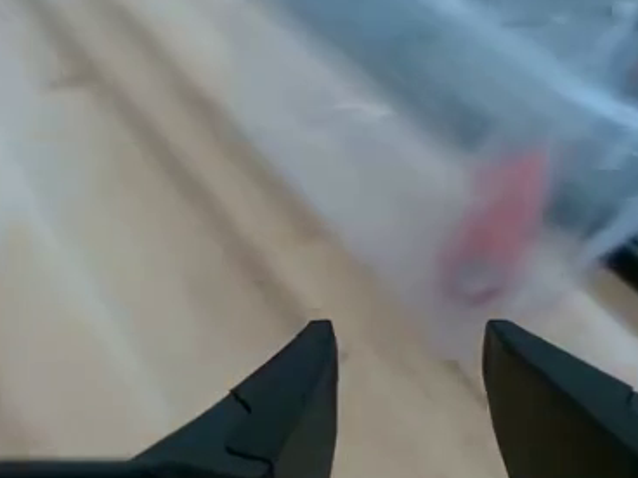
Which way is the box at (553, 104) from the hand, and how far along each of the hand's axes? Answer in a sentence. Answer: The TCP reaches the box at (553, 104) after a tool-frame translation of 1.9 inches right, 1.5 inches up and 3.2 inches forward.
